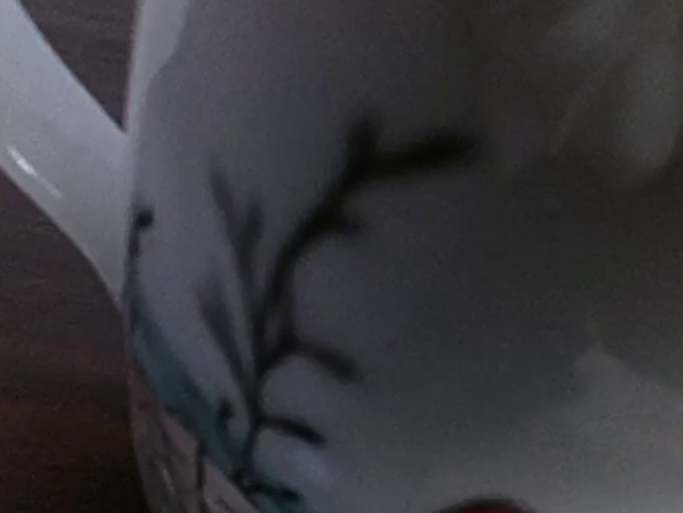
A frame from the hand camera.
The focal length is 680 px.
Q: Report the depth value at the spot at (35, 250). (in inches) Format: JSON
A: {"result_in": 5.5}
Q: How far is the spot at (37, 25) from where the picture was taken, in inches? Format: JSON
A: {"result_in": 6.7}
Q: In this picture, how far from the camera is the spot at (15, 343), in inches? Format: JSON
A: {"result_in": 5.0}
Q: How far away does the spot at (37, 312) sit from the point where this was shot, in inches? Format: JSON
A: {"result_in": 5.2}
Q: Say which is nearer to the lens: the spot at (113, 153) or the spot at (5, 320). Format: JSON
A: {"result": "spot at (5, 320)"}
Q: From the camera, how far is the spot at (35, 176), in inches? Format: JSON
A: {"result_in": 5.8}
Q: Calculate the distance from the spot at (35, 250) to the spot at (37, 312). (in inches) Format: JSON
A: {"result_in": 0.6}
